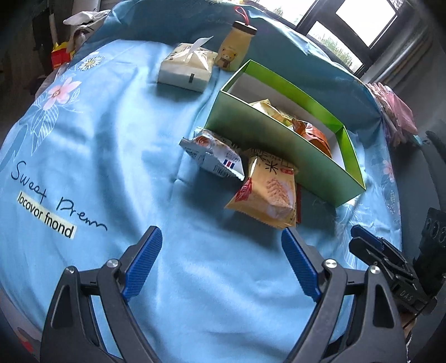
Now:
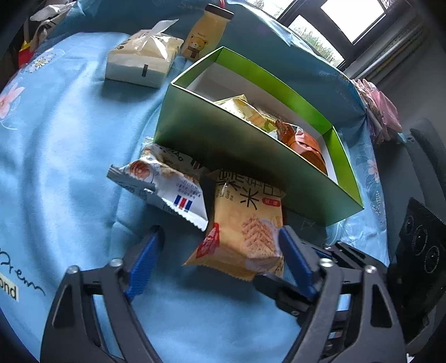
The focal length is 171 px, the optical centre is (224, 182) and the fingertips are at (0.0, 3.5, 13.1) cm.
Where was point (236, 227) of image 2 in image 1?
[262, 183]
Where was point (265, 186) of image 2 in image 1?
[283, 161]
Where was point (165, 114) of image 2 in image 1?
[214, 111]
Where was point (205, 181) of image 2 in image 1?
[241, 155]
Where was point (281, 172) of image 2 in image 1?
[294, 153]
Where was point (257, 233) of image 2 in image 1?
[277, 190]
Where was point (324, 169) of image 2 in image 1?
[328, 153]
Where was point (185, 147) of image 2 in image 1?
[227, 134]
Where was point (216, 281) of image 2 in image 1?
[246, 227]
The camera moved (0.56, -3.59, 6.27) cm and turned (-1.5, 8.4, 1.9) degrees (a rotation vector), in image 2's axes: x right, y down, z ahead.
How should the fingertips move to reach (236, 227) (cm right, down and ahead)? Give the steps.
In image 1: (262, 183)
Lens distortion: small
Without the rotation = (262, 183) rotated by (1.5, -8.4, -1.9) degrees = (236, 178)
Parallax in y = 178 - 227 = -49 px
Pixels from centre = 178 - 182 = -4 px
Depth = (focal length · move down - pixels from centre · move ahead) / parallax = (171 · (-3.59) - (-4) · 6.27) / (-49) = (-613.89 - (-25.08)) / (-49) = -588.81 / (-49) = 12.0 cm
Right of the camera = (x - centre x) · depth / focal length = (236 - 224) · 12.0 / 171 = 0.8 cm
Down from the camera = (y - centre y) · depth / focal length = (227 - 182) · 12.0 / 171 = 3.2 cm
From the fingertips = (right, down, depth) - fingertips = (0.8, 3.2, 12.0) - (0.0, 3.5, 13.1) = (0.8, -0.3, -1.1) cm
Between the fingers? yes
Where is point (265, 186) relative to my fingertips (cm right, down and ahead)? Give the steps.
In image 1: (283, 161)
Lens distortion: small
Without the rotation = (283, 161) rotated by (1.5, -8.4, -1.9) degrees = (256, 156)
Parallax in y = 156 - 186 = -30 px
Pixels from centre = 156 - 182 = -26 px
Depth = (focal length · move down - pixels from centre · move ahead) / parallax = (171 · (-3.59) - (-26) · 6.27) / (-30) = (-613.89 - (-163.02)) / (-30) = -450.87 / (-30) = 15.0 cm
Right of the camera = (x - centre x) · depth / focal length = (265 - 224) · 15.0 / 171 = 3.6 cm
Down from the camera = (y - centre y) · depth / focal length = (186 - 182) · 15.0 / 171 = 0.4 cm
From the fingertips = (right, down, depth) - fingertips = (3.6, 0.4, 15.0) - (0.0, 3.5, 13.1) = (3.6, -3.1, 1.9) cm
Between the fingers? no
